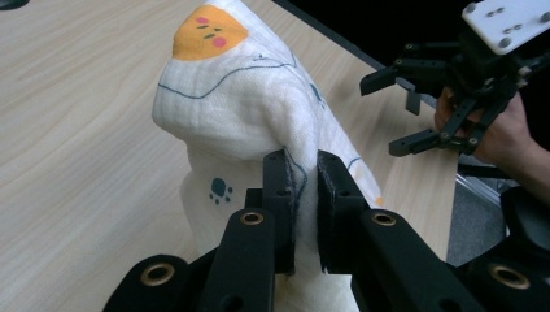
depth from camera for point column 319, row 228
about 0.09 m
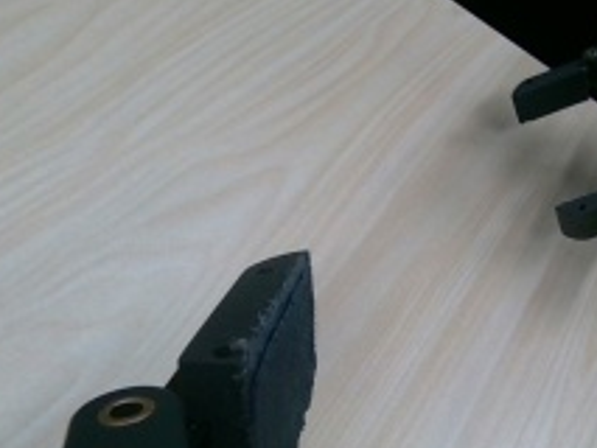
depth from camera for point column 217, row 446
about 0.07 m
